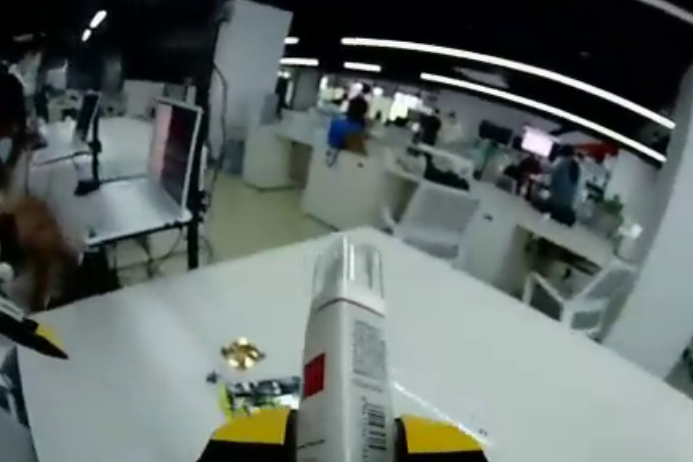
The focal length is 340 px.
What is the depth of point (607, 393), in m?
0.614
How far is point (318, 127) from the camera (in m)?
3.243
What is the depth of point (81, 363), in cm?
41.4
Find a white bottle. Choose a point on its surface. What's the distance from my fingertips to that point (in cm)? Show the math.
Where the fingertips would meet: pixel (378, 393), depth ~ 12.8 cm
White bottle: pixel (347, 419), depth ~ 9.3 cm
Ahead = object depth - fingertip depth = 9.3 - 12.8 = -3.5 cm
Right of the fingertips ~ -1.2 cm
Down from the fingertips ~ -0.6 cm
Straight-line distance = sqrt(ahead**2 + right**2 + down**2) = sqrt((-3.5)**2 + (-1.2)**2 + (-0.6)**2) = 3.7 cm
